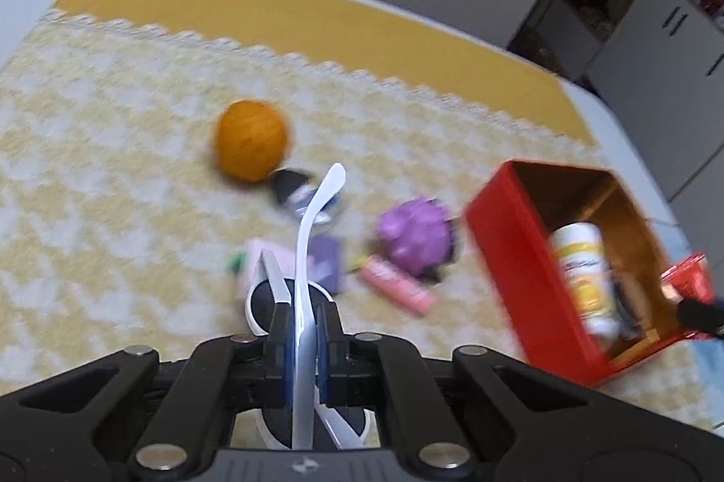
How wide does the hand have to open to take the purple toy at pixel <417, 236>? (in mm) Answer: 49 mm
